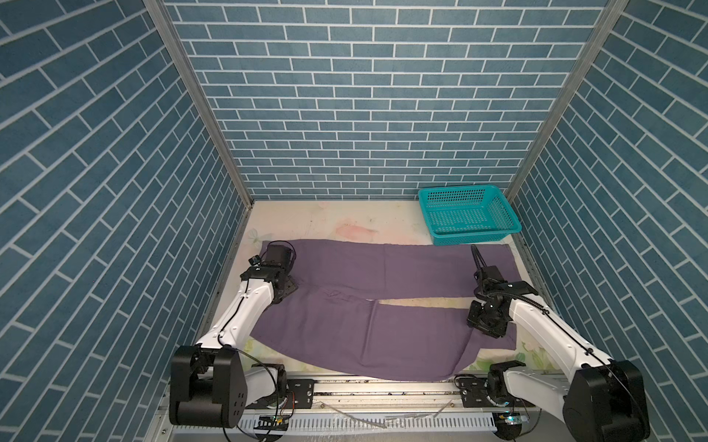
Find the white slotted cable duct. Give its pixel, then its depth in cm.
(447, 422), 71.3 cm
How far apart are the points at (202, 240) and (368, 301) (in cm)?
60.5
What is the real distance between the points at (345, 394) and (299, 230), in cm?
62.3
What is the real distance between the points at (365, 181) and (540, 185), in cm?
69.4
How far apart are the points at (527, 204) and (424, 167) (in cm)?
45.6
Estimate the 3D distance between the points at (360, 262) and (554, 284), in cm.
70.2
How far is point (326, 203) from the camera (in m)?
1.241
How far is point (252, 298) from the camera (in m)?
0.534
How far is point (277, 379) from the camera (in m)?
0.647
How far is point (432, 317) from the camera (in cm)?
91.2
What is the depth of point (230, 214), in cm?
112.7
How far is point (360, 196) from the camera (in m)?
1.262
